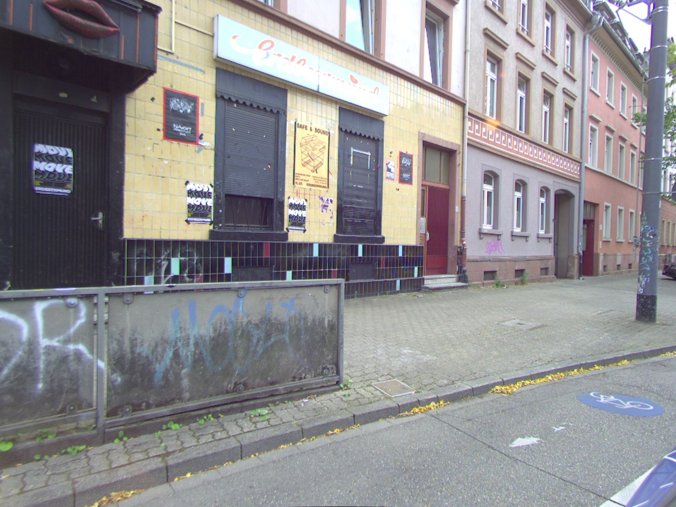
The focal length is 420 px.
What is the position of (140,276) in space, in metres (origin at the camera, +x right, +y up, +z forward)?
(-2.80, -0.31, 5.98)

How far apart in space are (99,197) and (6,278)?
4.85 feet

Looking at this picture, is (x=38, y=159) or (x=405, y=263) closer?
(x=38, y=159)

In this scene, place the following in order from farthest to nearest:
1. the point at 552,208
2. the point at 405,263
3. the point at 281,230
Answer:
1. the point at 552,208
2. the point at 405,263
3. the point at 281,230

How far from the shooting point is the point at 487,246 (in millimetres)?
12919

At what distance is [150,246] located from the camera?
19.8 ft

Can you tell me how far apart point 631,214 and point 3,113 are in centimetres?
2852

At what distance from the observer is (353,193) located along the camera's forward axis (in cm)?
894

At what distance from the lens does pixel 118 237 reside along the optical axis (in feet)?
19.2

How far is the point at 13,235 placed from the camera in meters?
5.17

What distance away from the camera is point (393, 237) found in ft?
32.5

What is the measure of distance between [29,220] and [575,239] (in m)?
19.5

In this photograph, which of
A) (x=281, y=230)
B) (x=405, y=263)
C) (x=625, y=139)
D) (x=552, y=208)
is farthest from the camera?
(x=625, y=139)

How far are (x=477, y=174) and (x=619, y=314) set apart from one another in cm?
531

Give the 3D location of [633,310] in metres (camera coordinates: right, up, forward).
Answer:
(6.54, -1.22, 9.24)

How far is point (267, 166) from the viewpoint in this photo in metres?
7.51

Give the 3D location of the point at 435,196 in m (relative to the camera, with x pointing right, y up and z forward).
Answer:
(2.65, 1.49, 11.32)

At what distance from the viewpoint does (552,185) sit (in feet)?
53.5

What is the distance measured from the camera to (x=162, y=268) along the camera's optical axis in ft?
20.2

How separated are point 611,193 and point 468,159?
14000 millimetres

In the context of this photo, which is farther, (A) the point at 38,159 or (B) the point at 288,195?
(B) the point at 288,195

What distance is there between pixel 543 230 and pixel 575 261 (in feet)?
13.1

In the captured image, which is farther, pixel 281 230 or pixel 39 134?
pixel 281 230
